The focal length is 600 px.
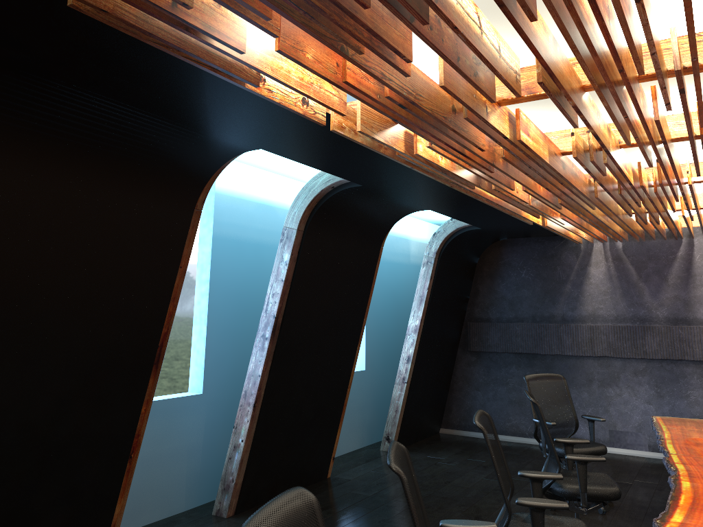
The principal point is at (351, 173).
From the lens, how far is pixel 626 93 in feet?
10.8

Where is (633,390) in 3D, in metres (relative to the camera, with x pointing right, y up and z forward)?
(3.93, -3.03, 8.40)

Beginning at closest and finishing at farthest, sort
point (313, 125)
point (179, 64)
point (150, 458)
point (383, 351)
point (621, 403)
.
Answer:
point (179, 64) < point (313, 125) < point (150, 458) < point (621, 403) < point (383, 351)

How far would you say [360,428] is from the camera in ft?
28.2

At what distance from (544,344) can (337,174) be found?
18.3 ft

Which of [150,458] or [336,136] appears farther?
[150,458]

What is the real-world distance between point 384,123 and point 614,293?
647 centimetres

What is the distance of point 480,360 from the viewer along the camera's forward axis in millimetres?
9589

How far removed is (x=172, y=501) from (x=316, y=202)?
10.2ft

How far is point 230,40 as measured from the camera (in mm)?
2422

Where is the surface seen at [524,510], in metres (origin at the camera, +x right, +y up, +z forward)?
(1.70, -3.30, 5.89)

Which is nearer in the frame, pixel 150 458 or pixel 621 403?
pixel 150 458

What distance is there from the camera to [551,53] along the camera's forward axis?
2681 millimetres

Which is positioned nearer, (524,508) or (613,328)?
(524,508)

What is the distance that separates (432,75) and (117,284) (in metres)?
2.68

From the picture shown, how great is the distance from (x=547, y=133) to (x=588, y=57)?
2.14 m

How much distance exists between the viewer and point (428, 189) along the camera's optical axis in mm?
5805

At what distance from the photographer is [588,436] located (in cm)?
858

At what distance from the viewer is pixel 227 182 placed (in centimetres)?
678

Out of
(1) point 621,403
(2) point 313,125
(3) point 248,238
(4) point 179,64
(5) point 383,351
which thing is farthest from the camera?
(5) point 383,351

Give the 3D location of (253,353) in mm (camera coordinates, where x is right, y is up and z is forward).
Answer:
(-941, -1736, 5789)

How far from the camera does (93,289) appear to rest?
13.2ft

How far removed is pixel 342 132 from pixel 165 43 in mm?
1424
